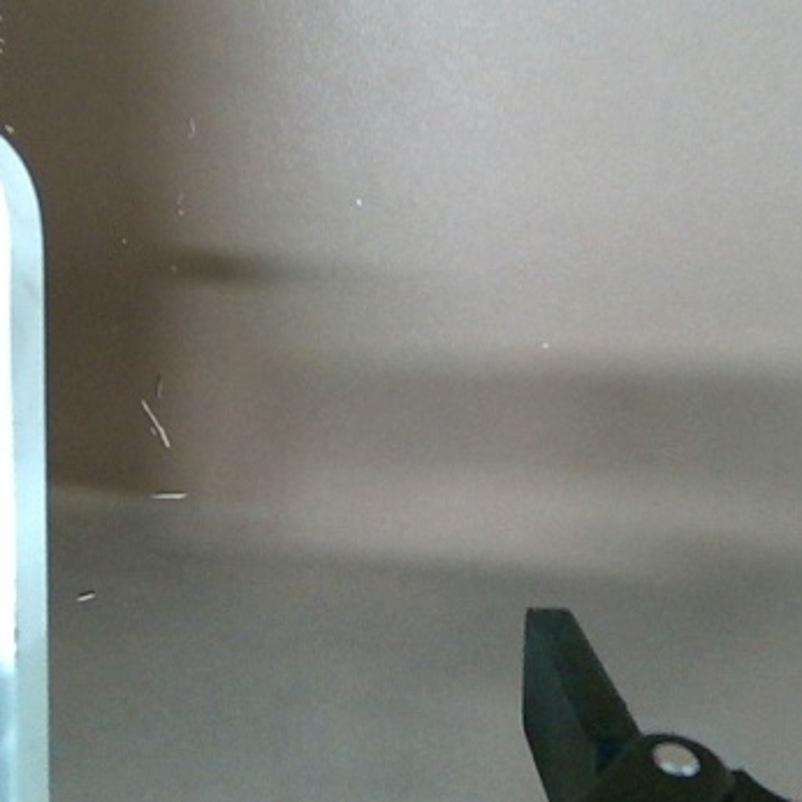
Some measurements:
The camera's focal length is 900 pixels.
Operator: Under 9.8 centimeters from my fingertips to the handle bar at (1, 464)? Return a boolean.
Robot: True
